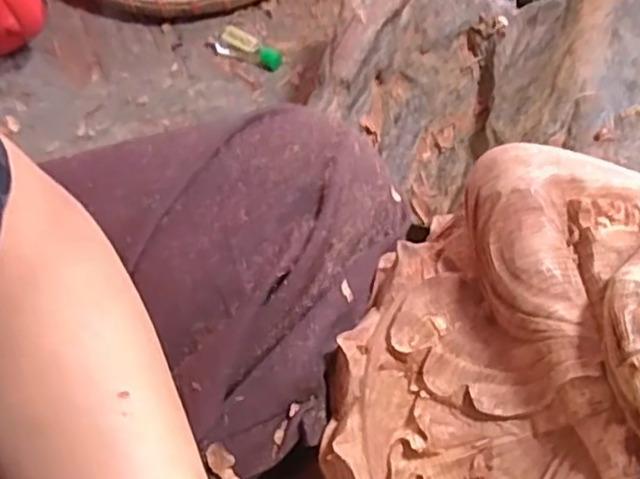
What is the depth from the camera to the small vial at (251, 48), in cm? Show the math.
Edges: (213, 41), (281, 65)
Actual size across the line of sight ≈ 5.3 cm
Size in pixels = √((281 - 213)² + (65 - 41)²) = 72 px
Focal length ≈ 680 px
Distance = focal length · actual size / size in pixels = 680 · 5.3 / 72 = 50.1 cm
